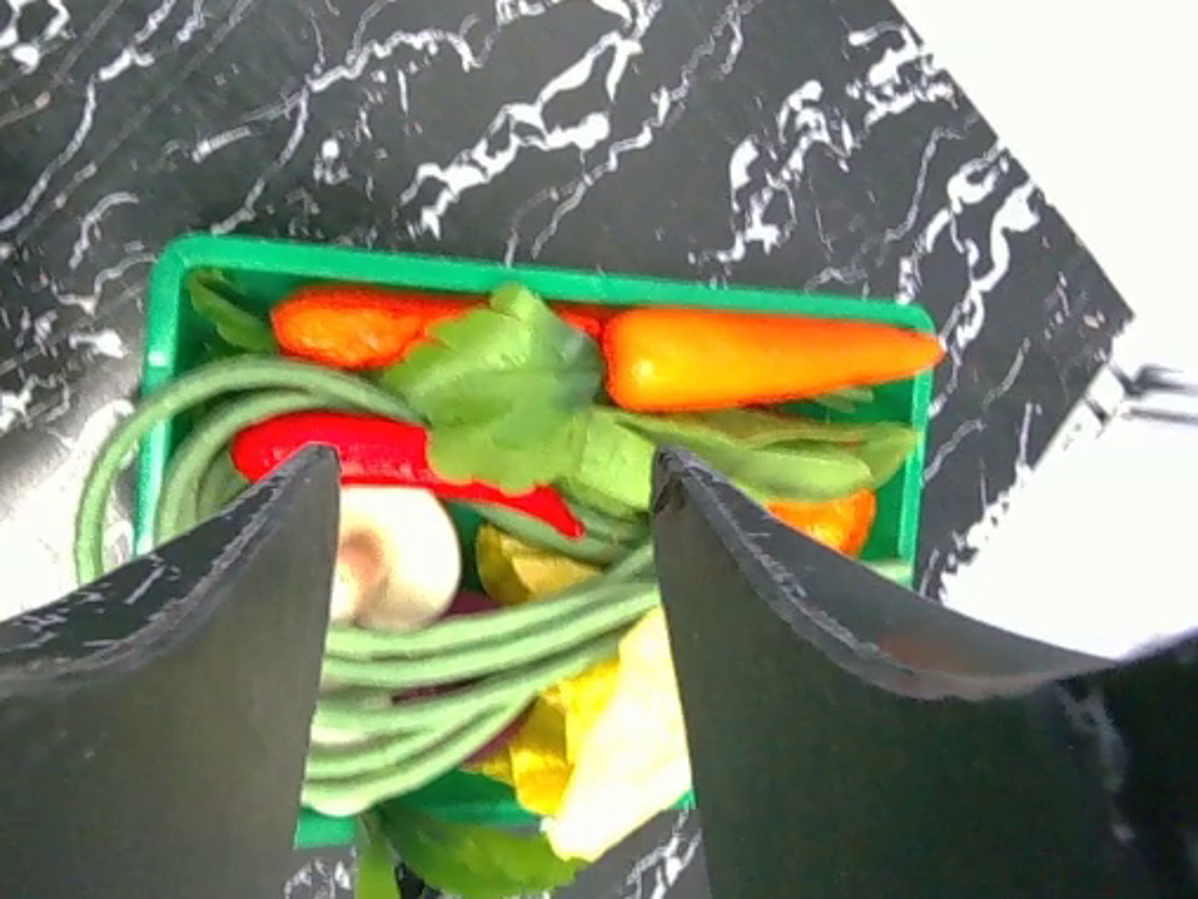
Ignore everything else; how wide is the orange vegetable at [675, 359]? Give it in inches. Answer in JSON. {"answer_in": 1.5}
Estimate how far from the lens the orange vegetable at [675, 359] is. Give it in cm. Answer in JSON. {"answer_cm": 40.3}
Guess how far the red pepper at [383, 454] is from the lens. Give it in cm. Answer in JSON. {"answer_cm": 37.9}
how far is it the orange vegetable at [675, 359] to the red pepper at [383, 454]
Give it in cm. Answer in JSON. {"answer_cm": 13.2}
